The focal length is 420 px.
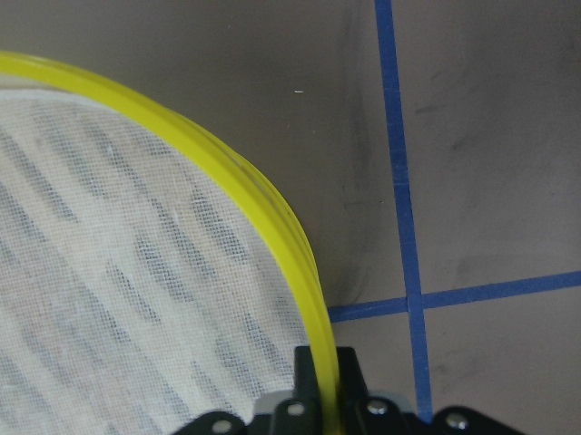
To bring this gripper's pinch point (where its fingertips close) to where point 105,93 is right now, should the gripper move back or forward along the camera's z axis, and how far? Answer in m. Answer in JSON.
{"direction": "back", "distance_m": 0.042}

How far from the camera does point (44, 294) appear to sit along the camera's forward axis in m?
0.160

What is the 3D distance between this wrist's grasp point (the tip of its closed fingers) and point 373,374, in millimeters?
129

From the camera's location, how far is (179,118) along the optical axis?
0.397 feet

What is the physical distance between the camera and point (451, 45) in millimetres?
254

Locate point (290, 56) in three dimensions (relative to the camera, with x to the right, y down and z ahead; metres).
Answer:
(-0.001, -0.096, 0.251)

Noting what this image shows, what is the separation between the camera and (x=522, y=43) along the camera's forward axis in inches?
10.07

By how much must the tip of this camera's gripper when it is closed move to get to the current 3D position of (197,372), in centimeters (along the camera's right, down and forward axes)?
(-4.9, 0.3, 0.6)

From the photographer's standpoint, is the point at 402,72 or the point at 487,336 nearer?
the point at 402,72

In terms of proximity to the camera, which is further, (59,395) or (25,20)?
(25,20)

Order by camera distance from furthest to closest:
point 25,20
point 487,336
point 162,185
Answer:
point 487,336, point 25,20, point 162,185

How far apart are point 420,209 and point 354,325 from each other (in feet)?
0.278

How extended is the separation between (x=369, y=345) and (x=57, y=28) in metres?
0.270

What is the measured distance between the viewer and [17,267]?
6.20 inches

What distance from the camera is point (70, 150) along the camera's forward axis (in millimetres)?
151

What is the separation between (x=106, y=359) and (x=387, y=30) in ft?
0.750

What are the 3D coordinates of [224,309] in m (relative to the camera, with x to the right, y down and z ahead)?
(-0.026, 0.035, 0.163)

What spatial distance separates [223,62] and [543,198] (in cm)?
21.5

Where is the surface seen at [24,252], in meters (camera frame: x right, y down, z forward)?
(-0.100, 0.013, 0.157)

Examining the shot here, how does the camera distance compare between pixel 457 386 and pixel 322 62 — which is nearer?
pixel 322 62

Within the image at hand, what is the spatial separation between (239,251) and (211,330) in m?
0.034

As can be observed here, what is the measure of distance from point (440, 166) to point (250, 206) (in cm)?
17.7

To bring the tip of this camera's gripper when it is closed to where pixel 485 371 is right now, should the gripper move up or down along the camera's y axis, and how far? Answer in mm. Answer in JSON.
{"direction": "down", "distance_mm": 44}

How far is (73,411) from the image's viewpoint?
16.6cm

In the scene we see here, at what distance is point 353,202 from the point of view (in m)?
0.262

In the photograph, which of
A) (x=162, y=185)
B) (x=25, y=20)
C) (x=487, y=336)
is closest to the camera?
(x=162, y=185)

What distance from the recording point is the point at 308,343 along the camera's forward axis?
6.24 inches
